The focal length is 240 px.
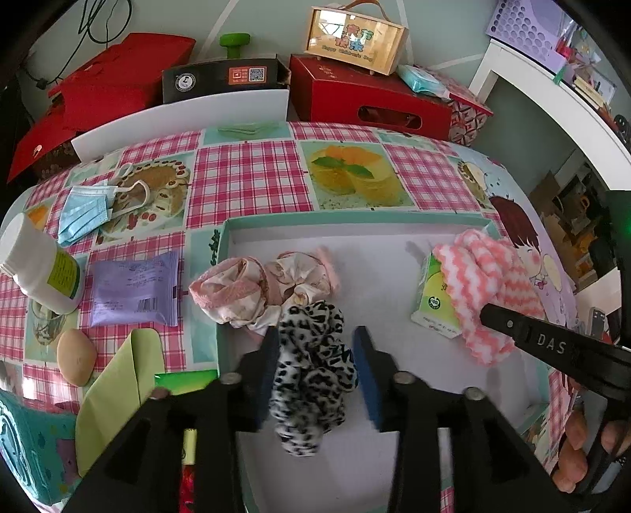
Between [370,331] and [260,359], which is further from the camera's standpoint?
[370,331]

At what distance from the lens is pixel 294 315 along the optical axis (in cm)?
13.4

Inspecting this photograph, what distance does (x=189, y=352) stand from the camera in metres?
0.155

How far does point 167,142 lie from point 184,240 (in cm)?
17.6

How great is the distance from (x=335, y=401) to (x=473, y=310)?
0.425 feet

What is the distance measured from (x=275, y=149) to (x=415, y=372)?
276mm

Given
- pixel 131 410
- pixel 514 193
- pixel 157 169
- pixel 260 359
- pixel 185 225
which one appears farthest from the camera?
pixel 514 193

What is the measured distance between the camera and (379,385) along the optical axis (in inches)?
3.00

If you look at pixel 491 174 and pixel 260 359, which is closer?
pixel 260 359

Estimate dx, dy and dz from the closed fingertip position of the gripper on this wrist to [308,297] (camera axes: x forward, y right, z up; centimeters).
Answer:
(3.2, -0.3, 1.7)

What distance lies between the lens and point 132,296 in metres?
0.152

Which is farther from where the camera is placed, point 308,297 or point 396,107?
point 396,107

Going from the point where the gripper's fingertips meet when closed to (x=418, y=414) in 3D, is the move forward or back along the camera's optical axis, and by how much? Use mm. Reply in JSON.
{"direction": "back", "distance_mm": 72}

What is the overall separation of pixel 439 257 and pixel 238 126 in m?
0.295

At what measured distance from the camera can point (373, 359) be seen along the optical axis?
91 mm

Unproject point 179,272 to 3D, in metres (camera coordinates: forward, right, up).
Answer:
(0.182, -0.113, -0.001)

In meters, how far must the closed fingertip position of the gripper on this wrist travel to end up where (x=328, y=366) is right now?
0.028

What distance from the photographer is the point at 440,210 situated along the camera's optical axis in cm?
26.1

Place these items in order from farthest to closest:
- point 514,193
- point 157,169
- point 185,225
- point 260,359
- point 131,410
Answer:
point 514,193, point 157,169, point 185,225, point 131,410, point 260,359

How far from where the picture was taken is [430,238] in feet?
0.761

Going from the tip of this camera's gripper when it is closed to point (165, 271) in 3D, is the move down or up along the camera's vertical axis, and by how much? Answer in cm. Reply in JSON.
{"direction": "up", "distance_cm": 3.5}

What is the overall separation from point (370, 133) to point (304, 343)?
32.1 cm

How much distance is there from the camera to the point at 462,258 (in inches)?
6.71

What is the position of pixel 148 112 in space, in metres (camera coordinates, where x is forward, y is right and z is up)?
(0.246, -0.257, 0.247)

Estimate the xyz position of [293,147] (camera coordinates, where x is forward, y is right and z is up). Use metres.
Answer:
(0.267, -0.025, 0.151)

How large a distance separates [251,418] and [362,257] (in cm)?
16.8

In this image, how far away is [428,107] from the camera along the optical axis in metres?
0.384
